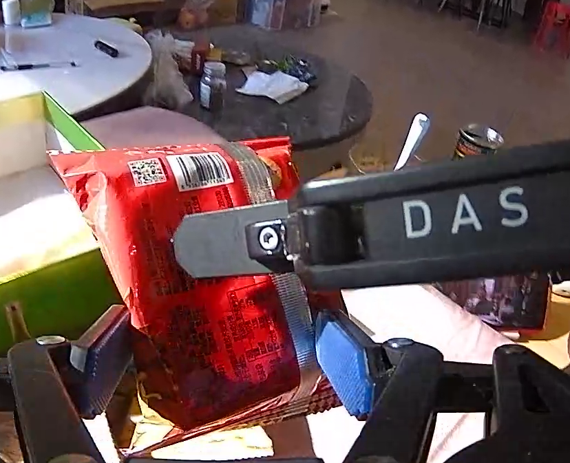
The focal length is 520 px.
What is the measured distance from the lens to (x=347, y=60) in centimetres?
260.8

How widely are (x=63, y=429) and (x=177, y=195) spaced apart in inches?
3.38

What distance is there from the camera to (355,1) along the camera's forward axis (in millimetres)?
3911

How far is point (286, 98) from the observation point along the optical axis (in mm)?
1055

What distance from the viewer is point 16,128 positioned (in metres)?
0.364

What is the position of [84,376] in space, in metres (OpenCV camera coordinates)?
(-0.042, 0.032, 0.102)

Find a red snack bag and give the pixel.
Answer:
[202,287]

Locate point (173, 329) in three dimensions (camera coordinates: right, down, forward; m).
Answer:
(-0.030, 0.027, 0.136)

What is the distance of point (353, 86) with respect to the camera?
1202 millimetres

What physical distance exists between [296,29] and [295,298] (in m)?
2.931

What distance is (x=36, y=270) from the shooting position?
21.0 cm

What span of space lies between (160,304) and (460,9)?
4.854m

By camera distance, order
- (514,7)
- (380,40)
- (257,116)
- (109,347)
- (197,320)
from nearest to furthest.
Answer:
(109,347), (197,320), (257,116), (380,40), (514,7)

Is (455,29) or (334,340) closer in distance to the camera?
(334,340)

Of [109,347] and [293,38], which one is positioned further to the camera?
[293,38]

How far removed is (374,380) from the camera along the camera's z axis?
0.107 m

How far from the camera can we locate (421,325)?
0.318 meters

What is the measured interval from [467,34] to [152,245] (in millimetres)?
4167
